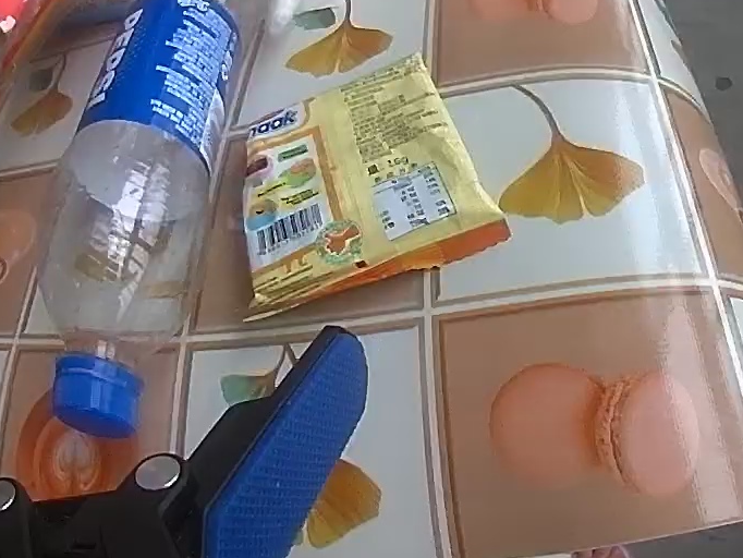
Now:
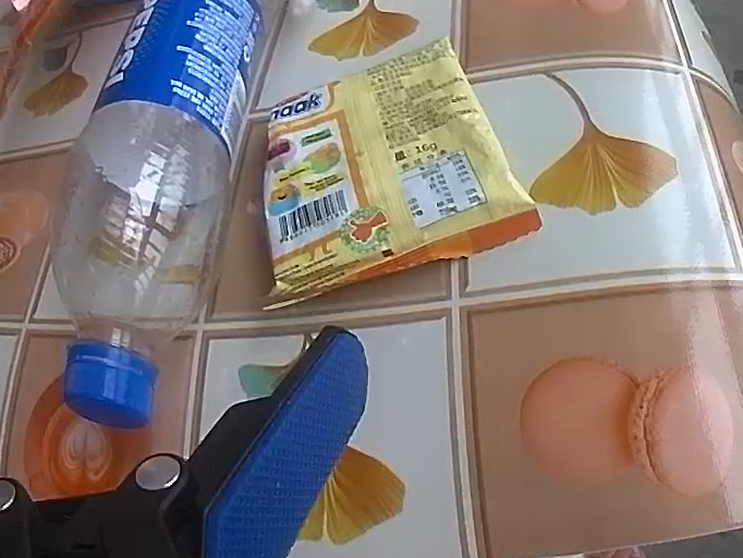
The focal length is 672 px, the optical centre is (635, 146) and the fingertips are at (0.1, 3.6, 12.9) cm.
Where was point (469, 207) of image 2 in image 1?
[438, 219]
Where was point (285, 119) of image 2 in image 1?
[263, 135]
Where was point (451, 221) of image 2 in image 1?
[421, 232]
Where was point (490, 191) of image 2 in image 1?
[459, 202]
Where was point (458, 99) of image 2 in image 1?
[428, 113]
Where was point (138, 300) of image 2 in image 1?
[121, 314]
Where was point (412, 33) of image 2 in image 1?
[385, 49]
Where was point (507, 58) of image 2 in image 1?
[477, 72]
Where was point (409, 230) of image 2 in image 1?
[381, 242]
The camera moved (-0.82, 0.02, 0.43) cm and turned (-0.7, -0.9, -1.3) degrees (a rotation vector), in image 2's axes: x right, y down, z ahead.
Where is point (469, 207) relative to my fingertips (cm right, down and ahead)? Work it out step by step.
In image 1: (438, 219)
Lens distortion: too large to triangulate
Estimated depth ≈ 20.7 cm
Right of the camera ≈ -5.3 cm
Down from the camera ≈ 1.9 cm
Offset = (right, down, depth) − fingertips = (-5.3, 1.9, 20.7) − (0.1, 3.6, 12.9) = (-5.4, -1.7, 7.8) cm
Between the fingers? no
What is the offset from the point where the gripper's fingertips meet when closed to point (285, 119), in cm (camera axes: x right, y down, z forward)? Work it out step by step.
In image 1: (263, 135)
Lens distortion: too large to triangulate
Estimated depth ≈ 23.0 cm
Right of the camera ≈ -13.3 cm
Down from the camera ≈ -1.0 cm
Offset = (right, down, depth) − fingertips = (-13.3, -1.0, 23.0) − (0.1, 3.6, 12.9) = (-13.4, -4.6, 10.1) cm
Between the fingers? no
